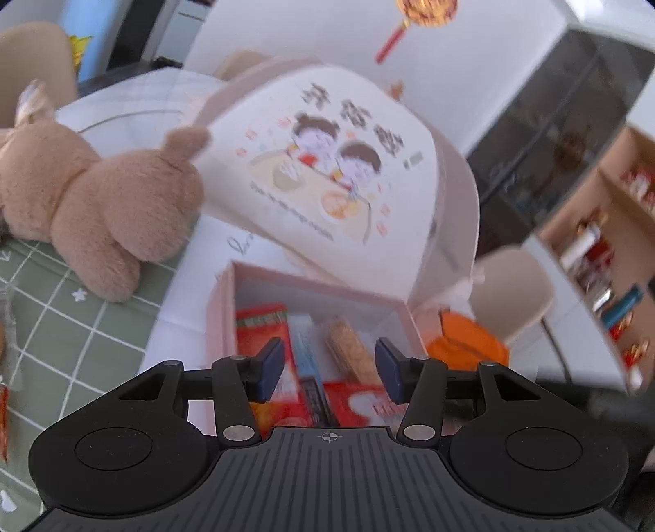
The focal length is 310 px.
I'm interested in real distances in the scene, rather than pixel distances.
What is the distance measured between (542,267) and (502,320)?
280 mm

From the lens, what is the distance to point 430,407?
0.230 ft

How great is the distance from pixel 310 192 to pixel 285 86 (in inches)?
6.02

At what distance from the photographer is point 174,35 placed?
8.208 ft

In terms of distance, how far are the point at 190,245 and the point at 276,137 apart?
0.537 feet

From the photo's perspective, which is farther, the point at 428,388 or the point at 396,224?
the point at 396,224

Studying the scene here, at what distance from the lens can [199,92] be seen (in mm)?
671

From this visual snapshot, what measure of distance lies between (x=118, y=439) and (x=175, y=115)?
24.75 inches

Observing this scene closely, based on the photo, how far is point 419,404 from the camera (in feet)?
0.235

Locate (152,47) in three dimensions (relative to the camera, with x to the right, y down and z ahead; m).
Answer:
(-2.123, -2.688, 2.504)

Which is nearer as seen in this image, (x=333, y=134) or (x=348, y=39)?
(x=333, y=134)

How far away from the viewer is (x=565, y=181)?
3.971 ft

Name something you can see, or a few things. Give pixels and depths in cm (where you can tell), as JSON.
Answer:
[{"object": "tan biscuit bar", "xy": [352, 352], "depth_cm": 27.3}, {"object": "orange pack", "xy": [467, 344], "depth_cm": 33.7}, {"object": "brown plush bear", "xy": [94, 205], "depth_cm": 17.1}, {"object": "pink gift box", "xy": [221, 311], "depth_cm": 21.1}, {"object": "green checked tablecloth", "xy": [62, 327]}, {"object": "blue-white bar", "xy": [305, 348], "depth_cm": 25.5}]

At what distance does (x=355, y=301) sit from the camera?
0.302 meters

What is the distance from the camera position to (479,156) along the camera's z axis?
165.1cm

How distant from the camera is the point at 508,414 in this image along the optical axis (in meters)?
0.060

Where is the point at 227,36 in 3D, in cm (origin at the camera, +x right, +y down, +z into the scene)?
(-54.0, -125.3, 122.3)

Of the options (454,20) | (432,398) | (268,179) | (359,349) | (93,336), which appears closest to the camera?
(432,398)
